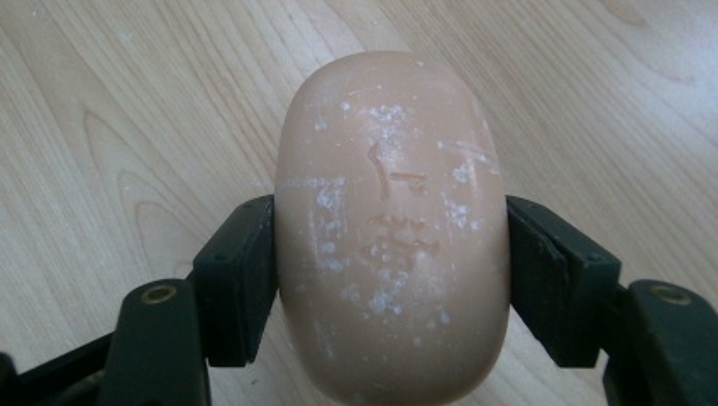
lens-to-surface at (676,110) distance	15.9 cm
the surface at (600,207) camera distance	15.1 cm
depth of the surface at (33,312)	14.1 cm
d(the surface at (209,200), the surface at (481,340))	11.7 cm
the surface at (317,259)-to-surface at (188,264) depth gap	7.3 cm
the surface at (481,340) camera depth	7.2 cm
the surface at (209,200) z distance from camera	14.9 cm
Euclidean the surface at (676,110)–the surface at (188,264)	21.5 cm
